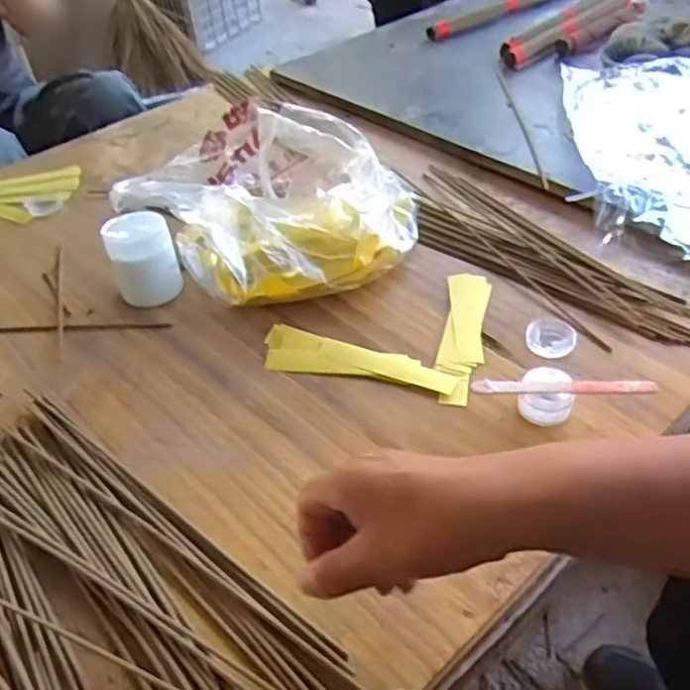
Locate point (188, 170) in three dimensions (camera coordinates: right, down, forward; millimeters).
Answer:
(-162, -182, 682)

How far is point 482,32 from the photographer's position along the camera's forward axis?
95.9 cm

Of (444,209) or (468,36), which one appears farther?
(468,36)

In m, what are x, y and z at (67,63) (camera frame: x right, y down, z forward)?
(-0.835, -0.846, 1.976)

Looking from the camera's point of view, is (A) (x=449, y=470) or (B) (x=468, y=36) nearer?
(A) (x=449, y=470)

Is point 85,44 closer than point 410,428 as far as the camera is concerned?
No

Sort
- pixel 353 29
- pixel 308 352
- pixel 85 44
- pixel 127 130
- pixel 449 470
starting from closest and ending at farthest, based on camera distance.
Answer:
pixel 449 470 < pixel 308 352 < pixel 127 130 < pixel 85 44 < pixel 353 29

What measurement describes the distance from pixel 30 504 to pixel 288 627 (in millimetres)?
191

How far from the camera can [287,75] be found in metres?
0.938

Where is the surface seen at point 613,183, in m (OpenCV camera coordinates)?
(0.244, -0.147, 0.597)

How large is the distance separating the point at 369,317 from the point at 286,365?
0.085 meters

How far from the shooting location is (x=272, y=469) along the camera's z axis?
0.447 meters

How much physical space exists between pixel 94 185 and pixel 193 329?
1.033 ft

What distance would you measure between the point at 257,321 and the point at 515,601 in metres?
0.301

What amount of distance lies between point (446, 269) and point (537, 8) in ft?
2.136

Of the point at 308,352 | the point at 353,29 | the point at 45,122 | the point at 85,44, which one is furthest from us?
the point at 353,29

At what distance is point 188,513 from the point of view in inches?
16.56

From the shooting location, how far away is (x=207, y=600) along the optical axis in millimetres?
374

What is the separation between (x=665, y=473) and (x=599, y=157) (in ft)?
1.443

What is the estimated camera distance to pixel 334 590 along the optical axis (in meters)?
0.316

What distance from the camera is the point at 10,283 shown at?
62.6 cm

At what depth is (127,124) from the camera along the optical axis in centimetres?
88.4

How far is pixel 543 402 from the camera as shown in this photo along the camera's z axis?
44.6 cm
